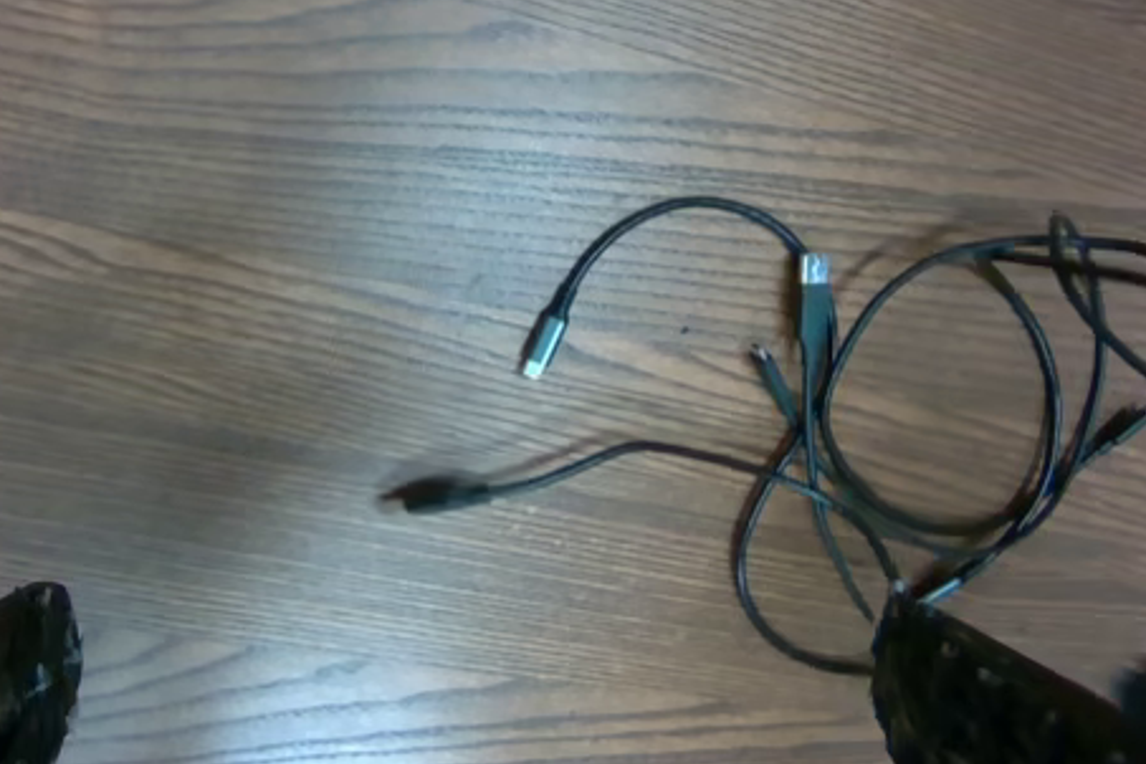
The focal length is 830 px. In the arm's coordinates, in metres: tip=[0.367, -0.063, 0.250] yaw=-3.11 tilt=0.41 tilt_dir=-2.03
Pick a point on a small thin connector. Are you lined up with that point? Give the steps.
Small thin connector: at (547, 332)
Spot straight below the gripper: (365, 367)
Error right in the image ~ 0.077 m
Error up in the image ~ 0.015 m
Image right, in the arm's axes = (cos(yaw), sin(yaw)) = (cos(-3.11), sin(-3.11)) = (-1.000, -0.032)
Image up, in the arm's axes = (-sin(yaw), cos(yaw)) = (0.032, -1.000)
Move = error right * image right + error up * image up = 0.077 * (-1.000, -0.032) + 0.015 * (0.032, -1.000) = (-0.077, -0.017) m
Target = tip + move = (0.367, -0.063) + (-0.077, -0.017) = (0.290, -0.080) m
Distance to move = sqrt((-0.077)**2 + (-0.017)**2) = 0.079 m
Lined up (within 0.02 m)? 0.079 >= 0.02, so no
